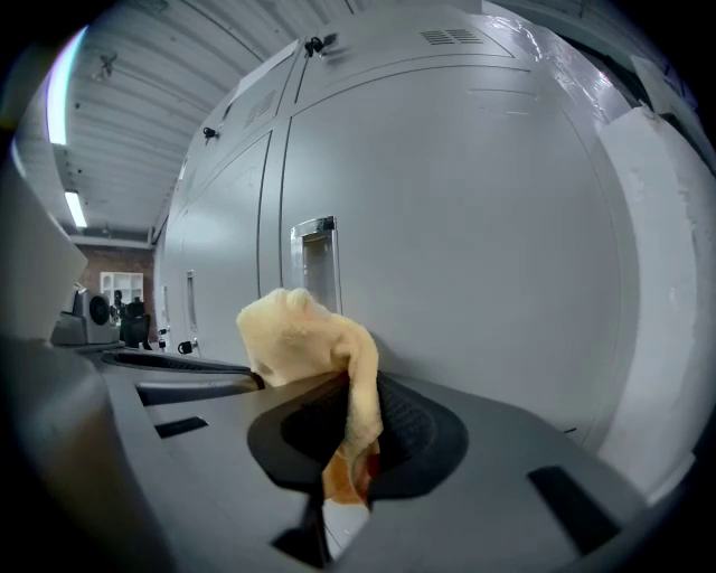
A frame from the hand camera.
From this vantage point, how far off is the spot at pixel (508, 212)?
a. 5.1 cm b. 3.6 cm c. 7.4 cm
c. 7.4 cm
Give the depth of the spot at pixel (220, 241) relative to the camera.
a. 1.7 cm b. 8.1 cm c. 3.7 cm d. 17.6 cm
d. 17.6 cm
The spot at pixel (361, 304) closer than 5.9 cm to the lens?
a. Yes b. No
b. No
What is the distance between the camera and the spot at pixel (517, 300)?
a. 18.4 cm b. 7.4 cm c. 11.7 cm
b. 7.4 cm
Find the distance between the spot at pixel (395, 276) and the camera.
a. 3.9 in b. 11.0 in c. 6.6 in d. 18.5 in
a. 3.9 in
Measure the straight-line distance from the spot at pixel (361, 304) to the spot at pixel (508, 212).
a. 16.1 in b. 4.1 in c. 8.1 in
b. 4.1 in
